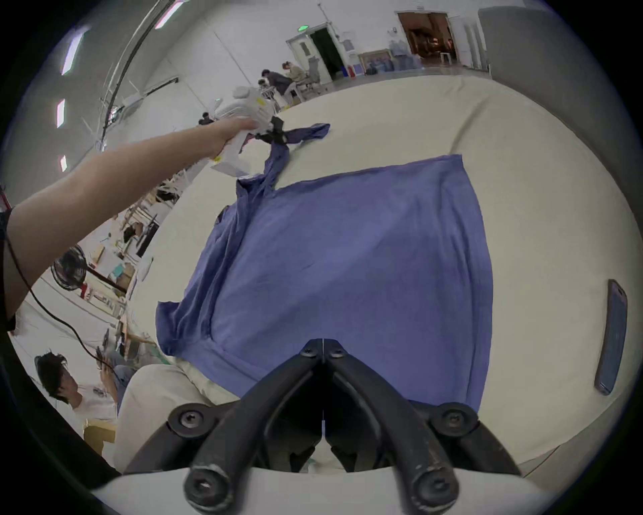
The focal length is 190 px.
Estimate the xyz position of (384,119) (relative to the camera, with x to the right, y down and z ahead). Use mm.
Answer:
(176, -384, 422)

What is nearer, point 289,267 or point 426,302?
point 426,302

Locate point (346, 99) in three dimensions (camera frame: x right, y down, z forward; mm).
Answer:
(118, -745, 689)

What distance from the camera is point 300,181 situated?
0.373m

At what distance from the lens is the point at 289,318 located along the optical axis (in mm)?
227

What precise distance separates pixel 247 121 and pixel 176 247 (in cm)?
51.1

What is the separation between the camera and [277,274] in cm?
27.5

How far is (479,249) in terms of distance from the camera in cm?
17.0

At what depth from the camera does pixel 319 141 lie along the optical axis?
1.577ft

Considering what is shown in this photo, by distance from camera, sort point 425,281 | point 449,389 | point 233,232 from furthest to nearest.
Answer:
point 233,232, point 425,281, point 449,389

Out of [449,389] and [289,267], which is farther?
[289,267]

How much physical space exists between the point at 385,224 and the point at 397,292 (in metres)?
0.097

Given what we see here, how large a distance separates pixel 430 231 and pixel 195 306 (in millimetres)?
399

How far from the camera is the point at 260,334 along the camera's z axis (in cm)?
22.9

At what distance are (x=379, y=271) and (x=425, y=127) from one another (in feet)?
1.282

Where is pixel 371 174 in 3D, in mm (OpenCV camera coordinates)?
(88, -147, 310)

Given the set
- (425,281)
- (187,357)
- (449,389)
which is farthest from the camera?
(187,357)

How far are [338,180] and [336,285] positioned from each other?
210 mm

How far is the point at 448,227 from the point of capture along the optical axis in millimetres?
202

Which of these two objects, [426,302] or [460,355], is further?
[426,302]

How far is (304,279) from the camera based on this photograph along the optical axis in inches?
9.84

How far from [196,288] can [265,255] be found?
0.534ft

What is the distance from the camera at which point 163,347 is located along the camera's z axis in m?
0.263
